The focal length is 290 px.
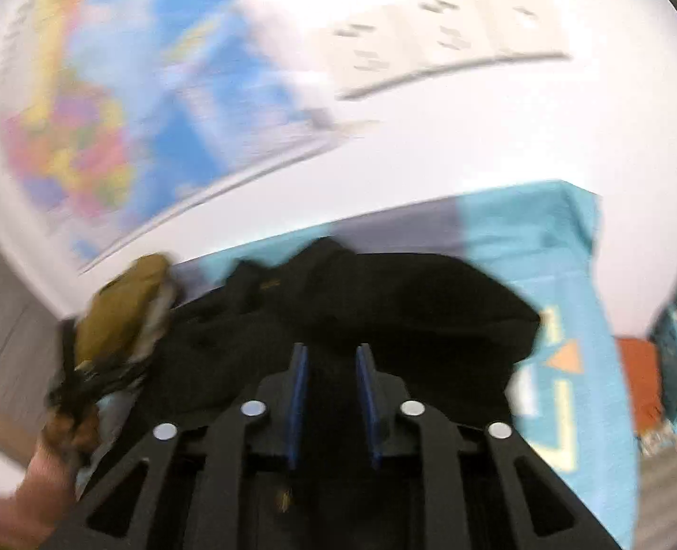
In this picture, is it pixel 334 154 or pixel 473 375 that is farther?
pixel 334 154

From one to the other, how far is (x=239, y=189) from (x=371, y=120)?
189 mm

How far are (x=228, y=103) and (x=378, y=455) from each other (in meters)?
0.337

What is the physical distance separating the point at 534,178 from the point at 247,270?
0.344m

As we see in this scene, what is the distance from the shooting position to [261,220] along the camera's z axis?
0.384m

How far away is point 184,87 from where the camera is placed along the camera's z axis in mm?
251

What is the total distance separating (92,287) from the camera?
0.695 m

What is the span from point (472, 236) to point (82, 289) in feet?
3.767

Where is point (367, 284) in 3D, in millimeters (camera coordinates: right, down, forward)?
(26, 8, 256)

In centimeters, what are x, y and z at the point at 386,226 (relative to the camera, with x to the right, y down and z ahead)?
(5.5, -5.6, 33.4)

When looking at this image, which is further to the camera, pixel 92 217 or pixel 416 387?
pixel 92 217

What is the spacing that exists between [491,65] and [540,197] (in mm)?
150

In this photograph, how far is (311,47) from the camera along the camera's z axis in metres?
0.212

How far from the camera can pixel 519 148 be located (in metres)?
0.238

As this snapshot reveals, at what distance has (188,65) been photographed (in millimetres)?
230

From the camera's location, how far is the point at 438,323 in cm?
20.9

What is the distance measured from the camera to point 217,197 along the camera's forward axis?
36.8 centimetres

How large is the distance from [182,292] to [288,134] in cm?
37.2

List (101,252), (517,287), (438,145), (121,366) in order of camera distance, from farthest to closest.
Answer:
(101,252), (121,366), (438,145), (517,287)

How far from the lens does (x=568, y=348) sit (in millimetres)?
170

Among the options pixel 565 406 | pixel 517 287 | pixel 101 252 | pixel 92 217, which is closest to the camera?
pixel 565 406

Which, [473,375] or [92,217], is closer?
[473,375]

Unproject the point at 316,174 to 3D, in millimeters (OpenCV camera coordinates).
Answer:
(-24, -115, 319)
